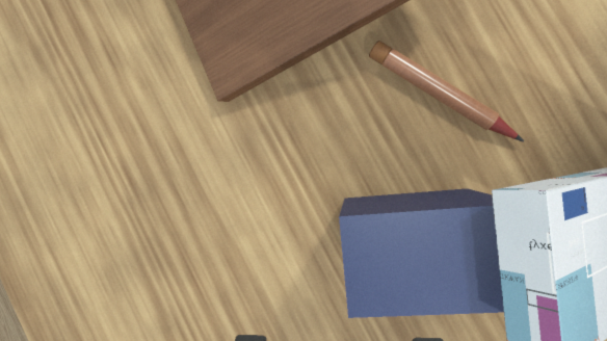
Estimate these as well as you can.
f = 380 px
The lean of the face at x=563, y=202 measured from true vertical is 50 degrees.
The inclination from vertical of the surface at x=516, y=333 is 40 degrees.
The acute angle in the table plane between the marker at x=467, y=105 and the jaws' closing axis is 33 degrees.
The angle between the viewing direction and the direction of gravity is 8 degrees.
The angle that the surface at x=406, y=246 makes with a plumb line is 90 degrees.
